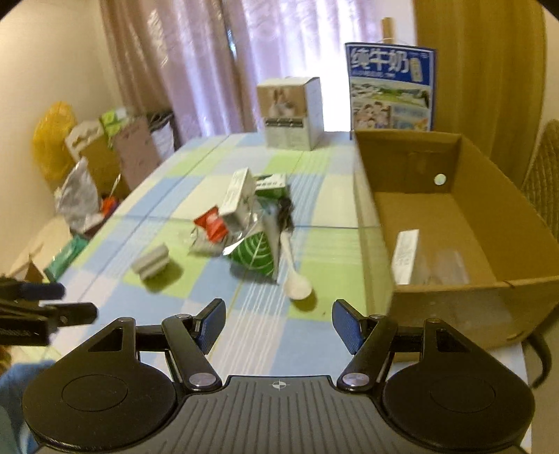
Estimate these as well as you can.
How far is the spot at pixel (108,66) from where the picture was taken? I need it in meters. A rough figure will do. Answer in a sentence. In camera coordinates, the spot at pixel (108,66) has a depth of 1.33 meters.
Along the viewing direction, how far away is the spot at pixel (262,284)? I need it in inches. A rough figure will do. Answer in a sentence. The z-distance from the camera to the spot at pixel (262,284) is 14 inches.
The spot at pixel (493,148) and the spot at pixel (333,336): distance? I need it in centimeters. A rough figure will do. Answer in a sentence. As the crow flies, the spot at pixel (493,148) to the spot at pixel (333,336) is 83 centimeters.
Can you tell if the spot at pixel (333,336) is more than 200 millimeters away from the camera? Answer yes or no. Yes.
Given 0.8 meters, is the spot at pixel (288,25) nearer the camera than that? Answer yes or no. No.
